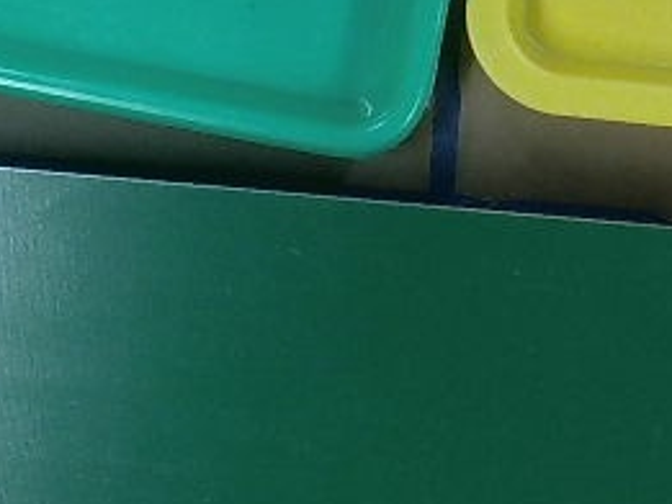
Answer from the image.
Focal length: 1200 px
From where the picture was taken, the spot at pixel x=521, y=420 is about 39.6cm away.
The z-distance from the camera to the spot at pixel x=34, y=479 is 40.0cm.
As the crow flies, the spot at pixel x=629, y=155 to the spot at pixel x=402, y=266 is 11.8cm.
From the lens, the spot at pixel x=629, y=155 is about 45.8cm away.
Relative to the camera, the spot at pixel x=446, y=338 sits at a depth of 39.5cm.
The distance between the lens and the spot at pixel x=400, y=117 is 42.9cm.
